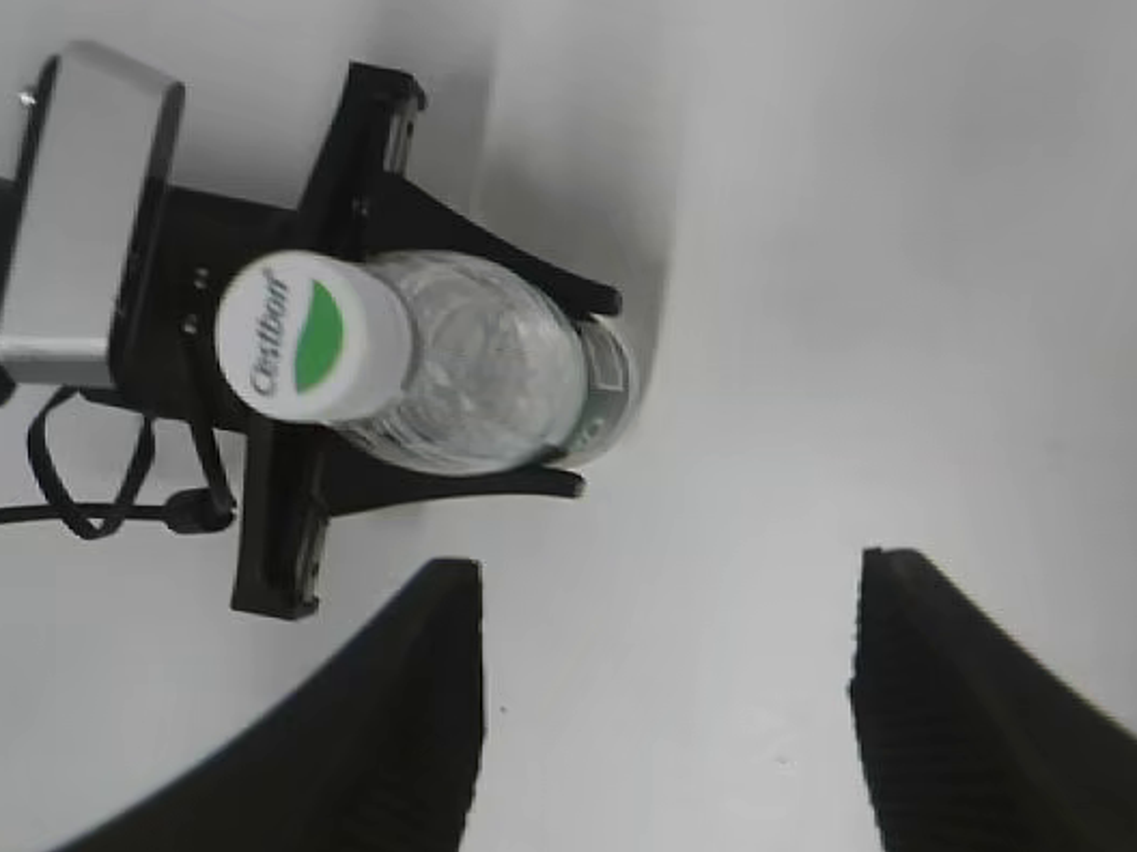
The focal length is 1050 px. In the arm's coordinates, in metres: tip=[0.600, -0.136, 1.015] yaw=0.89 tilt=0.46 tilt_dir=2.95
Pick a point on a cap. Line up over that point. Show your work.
Cap: at (300, 325)
Going straight down, the gripper lands at: (816, 468)
Offset right in the picture ≈ -0.081 m
Offset up in the picture ≈ 0.040 m
Picture right, in the arm's axes = (cos(yaw), sin(yaw)) = (cos(0.89), sin(0.89)) = (0.629, 0.777)
Picture up, in the arm's axes = (-sin(yaw), cos(yaw)) = (-0.777, 0.629)
Move = offset right * picture right + offset up * picture up = -0.081 * (0.629, 0.777) + 0.040 * (-0.777, 0.629) = (-0.082, -0.038) m
Target = tip + move = (0.600, -0.136) + (-0.082, -0.038) = (0.518, -0.174) m
Distance to move = sqrt((-0.082)^2 + (-0.038)^2) = 0.090 m
Lined up to begin with (within 0.02 m)? 0.090 >= 0.02, so no
